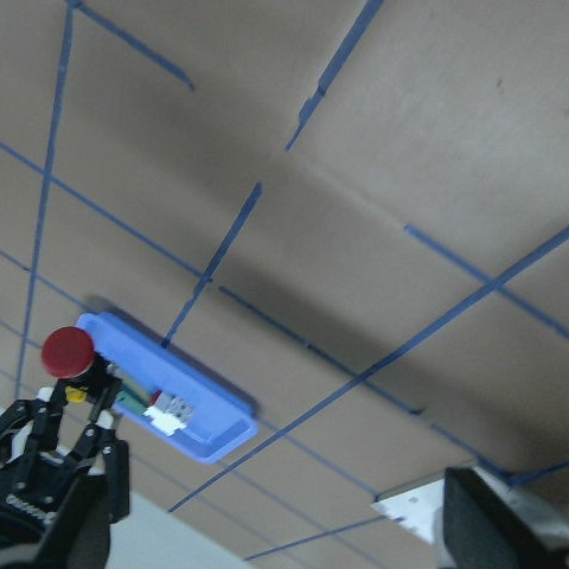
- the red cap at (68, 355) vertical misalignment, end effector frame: Down 38 mm
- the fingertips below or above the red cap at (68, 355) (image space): Below
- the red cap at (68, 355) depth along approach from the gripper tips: 315 mm
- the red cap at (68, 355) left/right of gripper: Left
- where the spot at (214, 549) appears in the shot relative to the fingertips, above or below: Below
